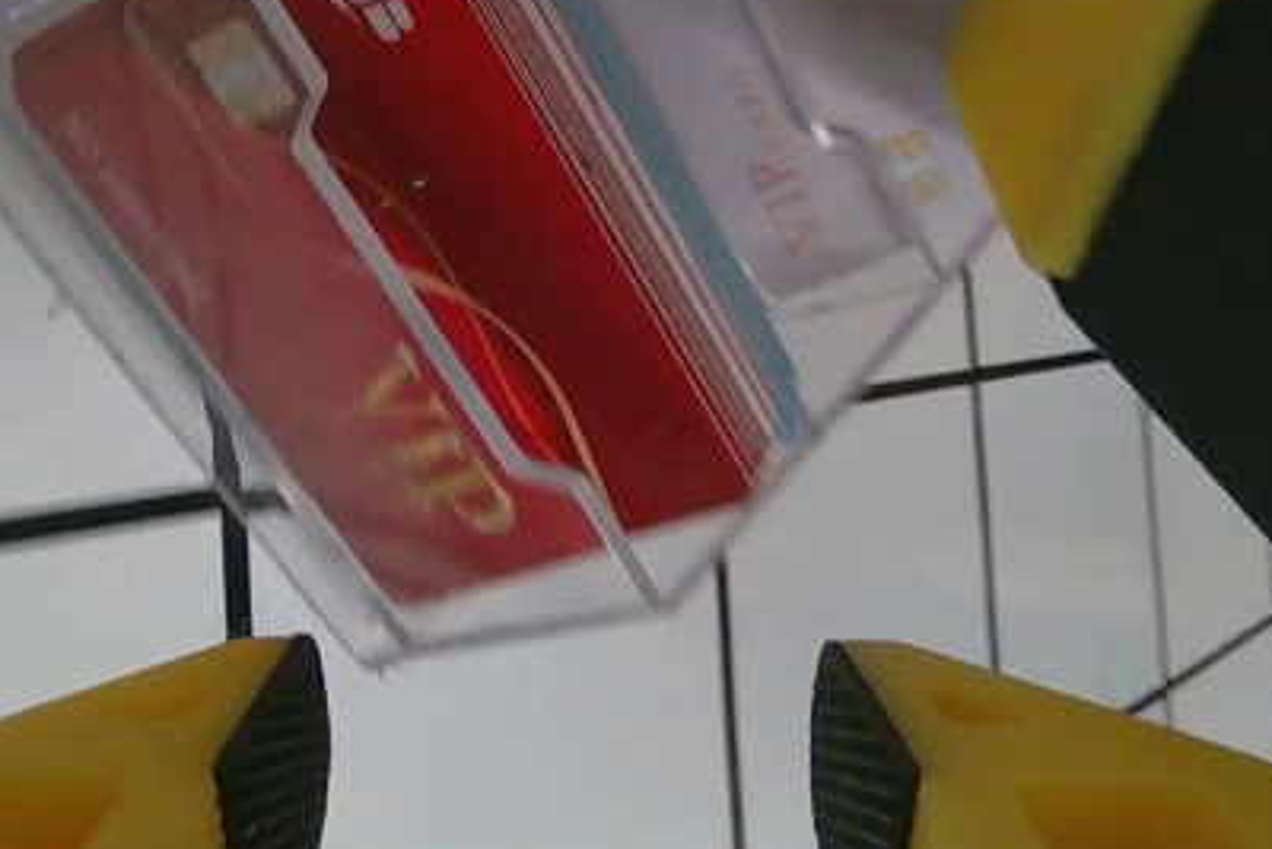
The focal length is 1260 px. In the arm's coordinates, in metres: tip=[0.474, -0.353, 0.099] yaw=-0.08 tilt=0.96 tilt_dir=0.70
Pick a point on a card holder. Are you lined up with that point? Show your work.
Card holder: at (481, 144)
Where the gripper would land if lowered straight down: (75, 595)
Gap right in the picture ≈ 0.017 m
Gap up in the picture ≈ 0.050 m
Picture right, in the arm's axes = (cos(yaw), sin(yaw)) = (cos(-0.08), sin(-0.08)) = (0.997, -0.080)
Picture up, in the arm's axes = (-sin(yaw), cos(yaw)) = (0.080, 0.997)
Move = gap right × picture right + gap up × picture up = 0.017 × (0.997, -0.080) + 0.050 × (0.080, 0.997) = (0.021, 0.048) m
Target = tip + move = (0.474, -0.353) + (0.021, 0.048) = (0.495, -0.305) m
Distance to move = √(0.021² + 0.048²) = 0.052 m
Lined up (within 0.02 m)? 0.052 ≥ 0.02, so no
